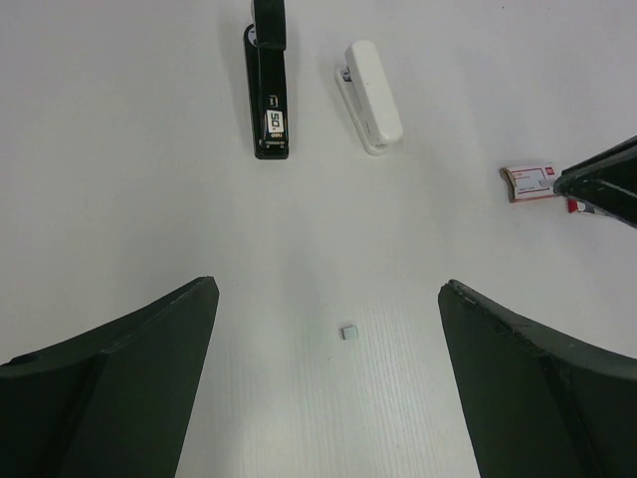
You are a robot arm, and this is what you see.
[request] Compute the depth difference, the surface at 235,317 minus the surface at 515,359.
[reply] 9.4 in
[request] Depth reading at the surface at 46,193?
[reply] 12.4 in
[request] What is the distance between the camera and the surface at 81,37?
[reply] 14.1 in
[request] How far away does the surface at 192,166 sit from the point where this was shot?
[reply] 13.8 in
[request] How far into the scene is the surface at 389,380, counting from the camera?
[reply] 13.5 in
